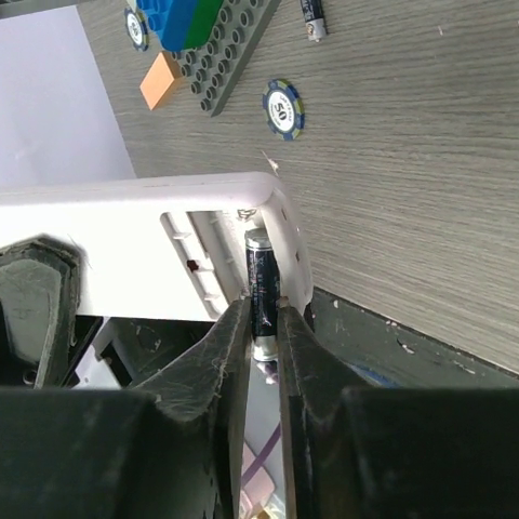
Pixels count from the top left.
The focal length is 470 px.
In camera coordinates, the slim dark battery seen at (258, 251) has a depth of 13.0 centimetres.
